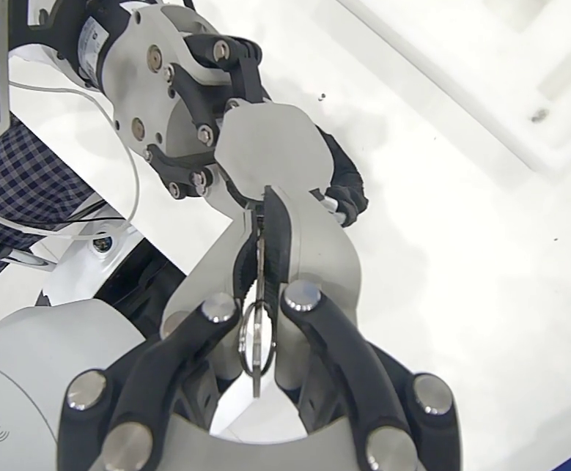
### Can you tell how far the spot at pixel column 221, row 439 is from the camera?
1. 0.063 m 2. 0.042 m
1

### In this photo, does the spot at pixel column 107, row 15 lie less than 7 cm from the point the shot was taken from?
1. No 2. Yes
1

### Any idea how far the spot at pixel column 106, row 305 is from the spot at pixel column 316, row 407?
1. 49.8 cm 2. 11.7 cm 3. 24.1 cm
1

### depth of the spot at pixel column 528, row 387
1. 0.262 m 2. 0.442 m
2

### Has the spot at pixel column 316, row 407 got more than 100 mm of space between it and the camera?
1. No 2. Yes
1

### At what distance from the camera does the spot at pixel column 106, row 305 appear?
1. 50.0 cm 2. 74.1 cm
1

